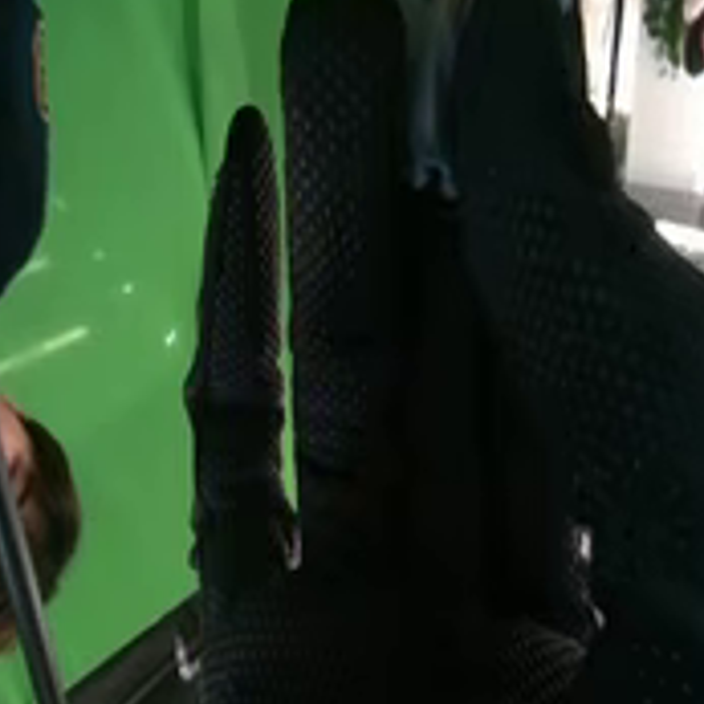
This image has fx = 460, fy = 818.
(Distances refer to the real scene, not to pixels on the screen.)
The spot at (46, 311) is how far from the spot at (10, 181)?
Looks like 23.0in.
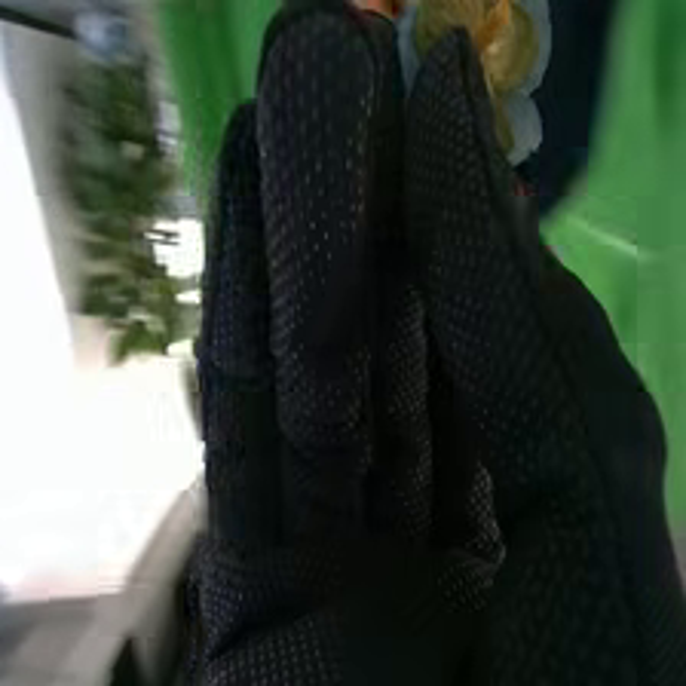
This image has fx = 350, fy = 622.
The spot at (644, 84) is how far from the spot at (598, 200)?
Looks like 8.4in.
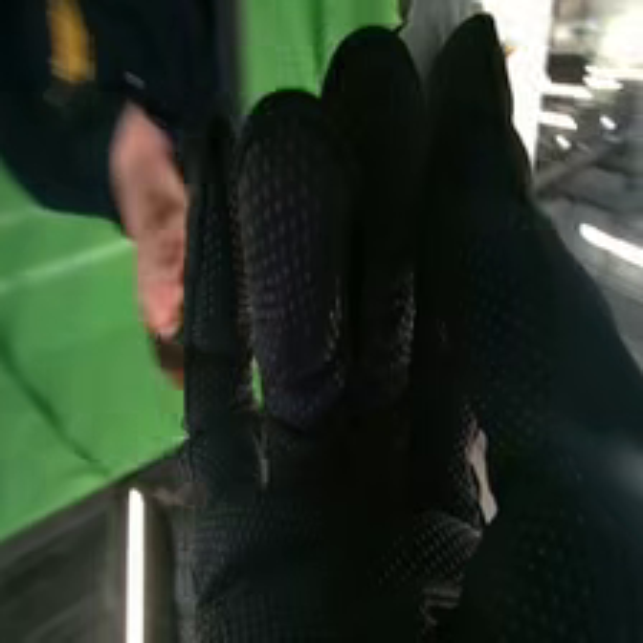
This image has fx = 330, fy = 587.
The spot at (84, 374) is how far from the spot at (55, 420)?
Looks like 5.1in.
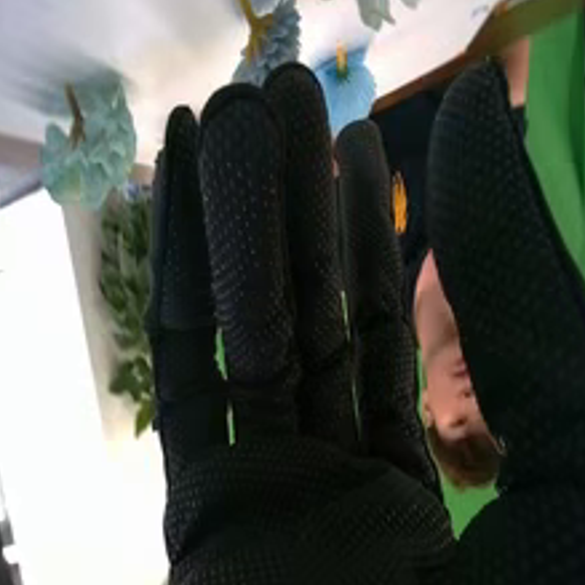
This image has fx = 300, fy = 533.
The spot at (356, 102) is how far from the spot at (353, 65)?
Looks like 0.7in.
